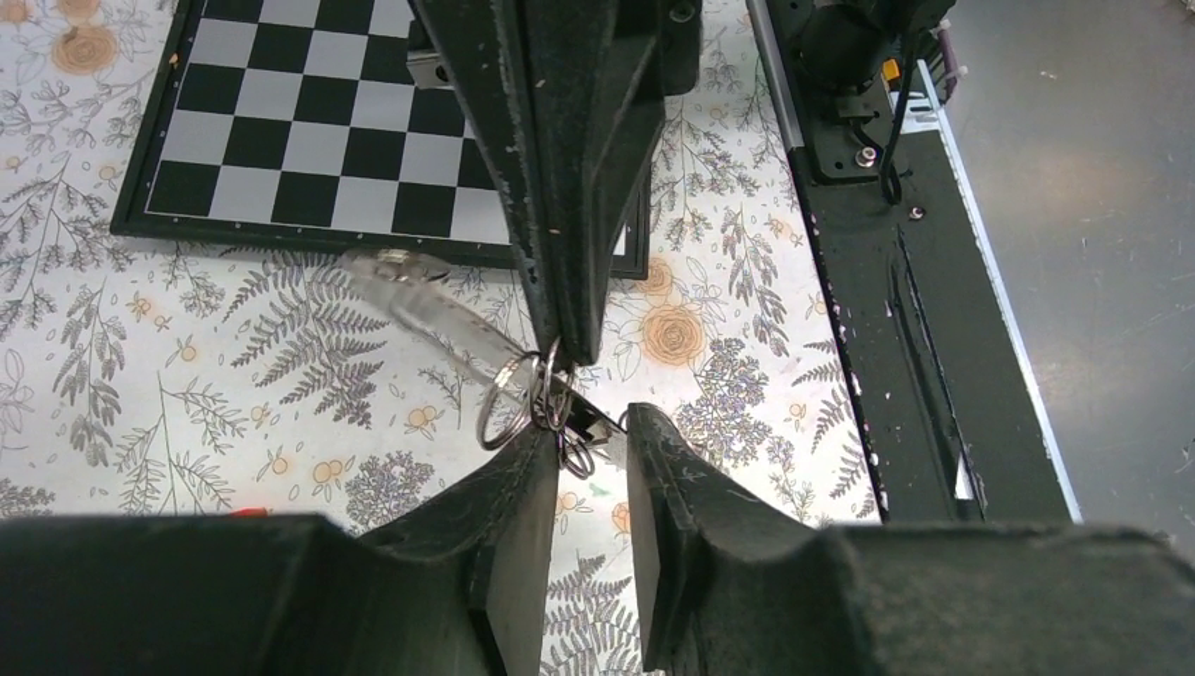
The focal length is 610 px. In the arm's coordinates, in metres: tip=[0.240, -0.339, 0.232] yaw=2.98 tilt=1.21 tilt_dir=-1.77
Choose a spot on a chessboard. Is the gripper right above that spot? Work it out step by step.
Chessboard: pixel (282, 141)
Spot straight below the gripper: (589, 426)
Error right in the picture ≈ -0.181 m
Error up in the picture ≈ 0.212 m
Picture right, in the arm's axes = (cos(yaw), sin(yaw)) = (cos(2.98), sin(2.98)) = (-0.987, 0.161)
Picture up, in the arm's axes = (-sin(yaw), cos(yaw)) = (-0.161, -0.987)
Move = error right · picture right + error up · picture up = -0.181 · (-0.987, 0.161) + 0.212 · (-0.161, -0.987) = (0.145, -0.238) m
Target = tip + move = (0.240, -0.339) + (0.145, -0.238) = (0.385, -0.577) m
Length of the move = √(0.145² + (-0.238)²) = 0.279 m
Lined up (within 0.02 m)? 0.279 ≥ 0.02, so no
